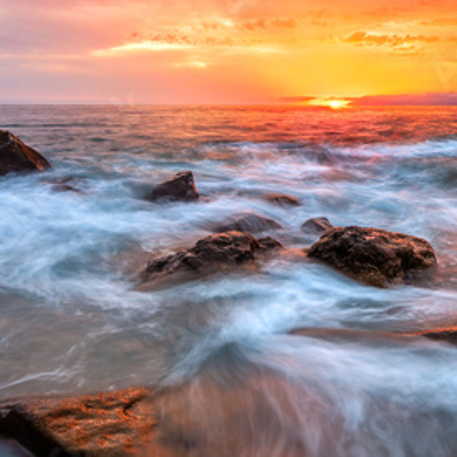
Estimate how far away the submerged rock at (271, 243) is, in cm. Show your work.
Edge pixels: (260, 247), (282, 244)
True size ≈ 31.5 cm
Apparent size = √((282 − 260)² + (247 − 244)²) = 22 px
Focal length ≈ 410 px
Depth = focal length × true size ÷ apparent size = 410 × 31.5 ÷ 22 = 587.0 cm
